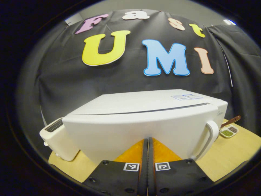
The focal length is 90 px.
depth at the microwave oven @ (x=147, y=114): 14.0 cm
camera range gap the spot at pixel (x=110, y=73) over the spot at pixel (x=84, y=138): 35.9 cm
more remote of the spot at pixel (x=210, y=49) and the spot at pixel (x=149, y=100): the spot at pixel (x=210, y=49)
the spot at pixel (x=90, y=123) distance to camera: 13.5 cm
dist the spot at pixel (x=90, y=123) to the microwave oven @ (x=147, y=114): 10.1 cm
